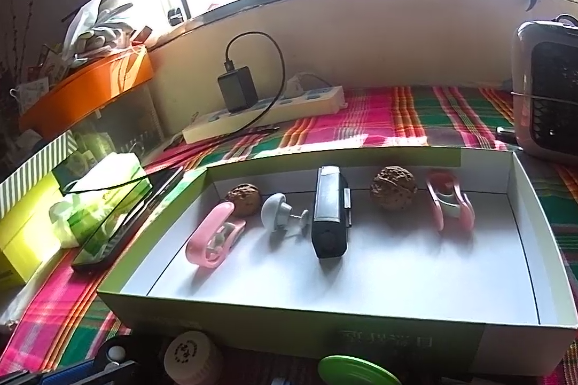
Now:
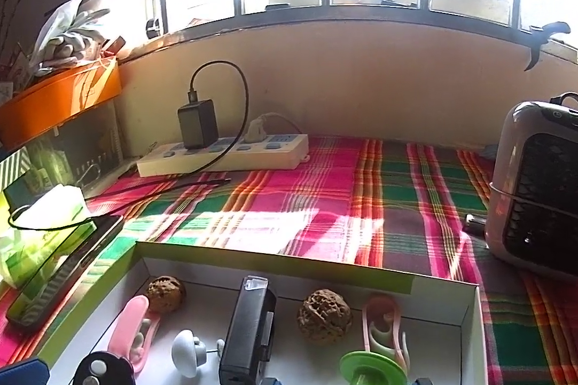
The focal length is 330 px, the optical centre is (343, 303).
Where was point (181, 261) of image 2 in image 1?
[253, 175]
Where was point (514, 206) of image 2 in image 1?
[534, 104]
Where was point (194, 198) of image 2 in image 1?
[248, 145]
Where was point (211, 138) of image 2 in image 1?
[252, 99]
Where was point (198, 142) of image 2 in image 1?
[241, 104]
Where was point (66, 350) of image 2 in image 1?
[149, 255]
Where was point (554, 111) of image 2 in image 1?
[551, 25]
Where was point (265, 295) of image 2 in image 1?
[339, 177]
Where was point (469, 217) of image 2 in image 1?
[499, 129]
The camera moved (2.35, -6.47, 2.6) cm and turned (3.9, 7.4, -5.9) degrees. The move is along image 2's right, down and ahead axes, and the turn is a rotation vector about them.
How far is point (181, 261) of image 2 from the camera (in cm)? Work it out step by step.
Same point in image 1: (253, 175)
Lens distortion: too large to triangulate
Estimated depth ~ 21.1 cm
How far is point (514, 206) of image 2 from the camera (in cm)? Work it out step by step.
Same point in image 1: (534, 104)
Lens distortion: too large to triangulate
Estimated depth ~ 20.3 cm
